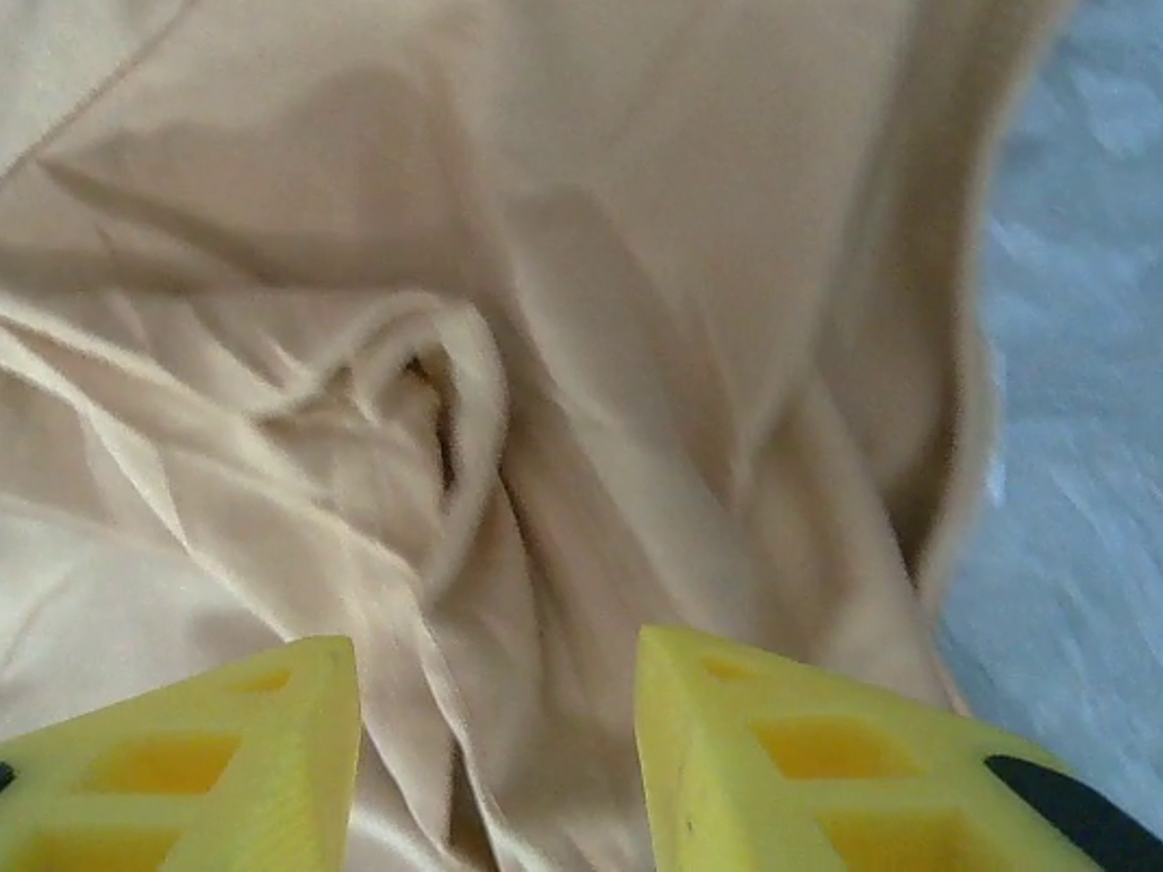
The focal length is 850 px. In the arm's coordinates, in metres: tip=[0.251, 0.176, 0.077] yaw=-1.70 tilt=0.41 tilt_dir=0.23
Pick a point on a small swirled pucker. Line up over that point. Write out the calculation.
Small swirled pucker: at (431, 383)
Where the gripper would land: (539, 546)
Error right in the picture: about -0.017 m
Error up in the picture: about 0.028 m
Picture right, in the arm's axes = (cos(yaw), sin(yaw)) = (cos(-1.70), sin(-1.70)) = (-0.129, -0.992)
Picture up, in the arm's axes = (-sin(yaw), cos(yaw)) = (0.992, -0.129)
Move = error right * picture right + error up * picture up = -0.017 * (-0.129, -0.992) + 0.028 * (0.992, -0.129) = (0.030, 0.013) m
Target = tip + move = (0.251, 0.176) + (0.030, 0.013) = (0.281, 0.189) m
Length of the move = sqrt(0.030^2 + 0.013^2) = 0.033 m
Already lined up (within 0.02 m)? 0.033 >= 0.02, so no
